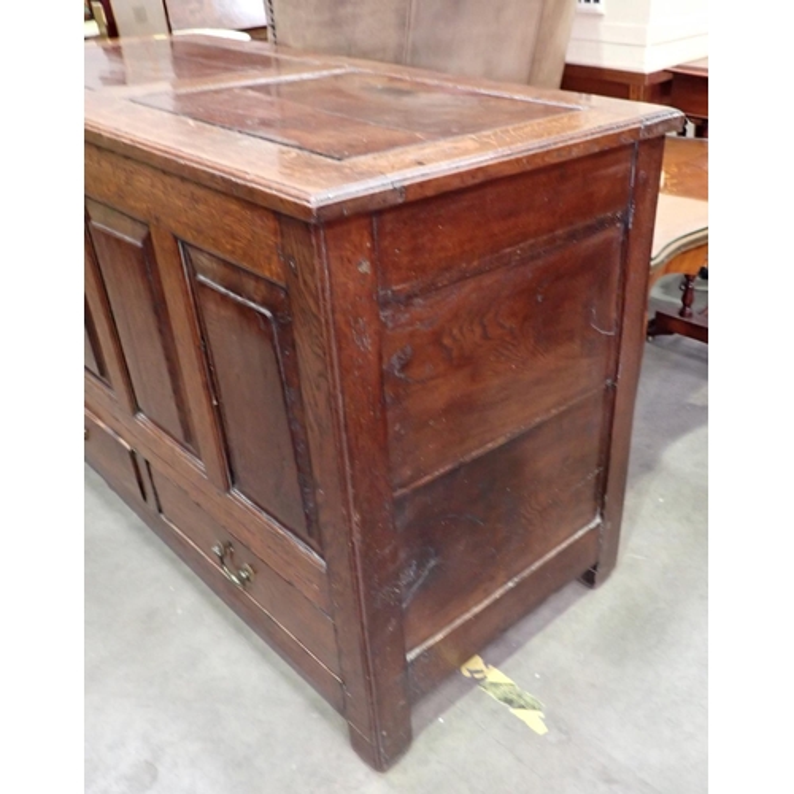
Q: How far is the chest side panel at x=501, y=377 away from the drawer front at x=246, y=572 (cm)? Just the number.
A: 49.7
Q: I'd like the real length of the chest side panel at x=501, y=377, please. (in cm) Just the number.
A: 60.2
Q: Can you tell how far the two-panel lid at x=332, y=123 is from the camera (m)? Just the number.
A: 1.517
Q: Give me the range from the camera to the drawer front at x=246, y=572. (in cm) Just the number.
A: 174.4
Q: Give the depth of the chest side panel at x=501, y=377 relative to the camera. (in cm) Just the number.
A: 154.5
